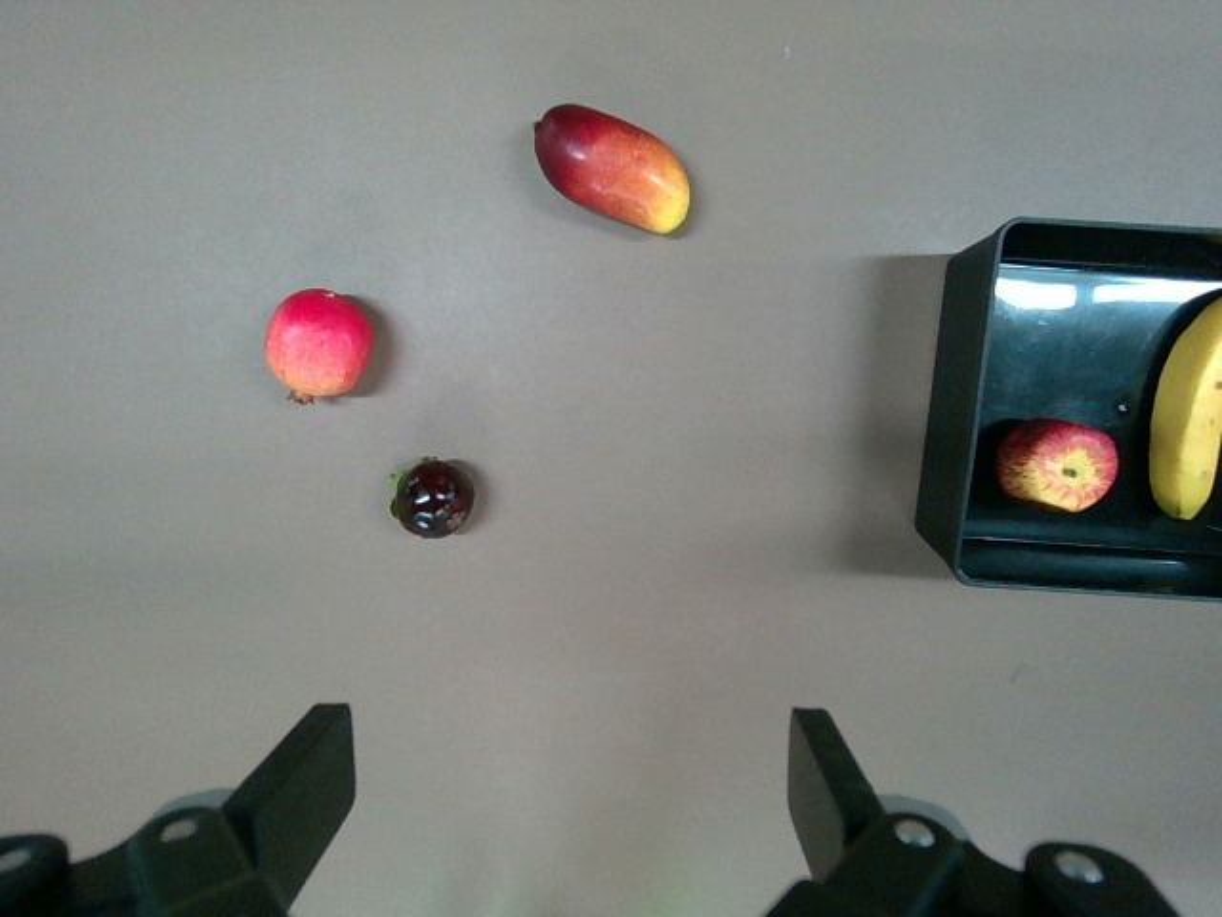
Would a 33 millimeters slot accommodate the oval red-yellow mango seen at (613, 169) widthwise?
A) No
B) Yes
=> A)
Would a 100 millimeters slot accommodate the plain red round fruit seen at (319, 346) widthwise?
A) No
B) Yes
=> B)
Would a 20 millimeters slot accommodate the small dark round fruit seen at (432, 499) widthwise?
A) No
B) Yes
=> A)
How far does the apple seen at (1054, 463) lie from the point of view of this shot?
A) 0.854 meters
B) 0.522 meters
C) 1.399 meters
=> B)
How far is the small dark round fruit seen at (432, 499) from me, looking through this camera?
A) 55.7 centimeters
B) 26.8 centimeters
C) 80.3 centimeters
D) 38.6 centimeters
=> A)
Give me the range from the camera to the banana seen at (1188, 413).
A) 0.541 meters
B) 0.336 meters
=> A)
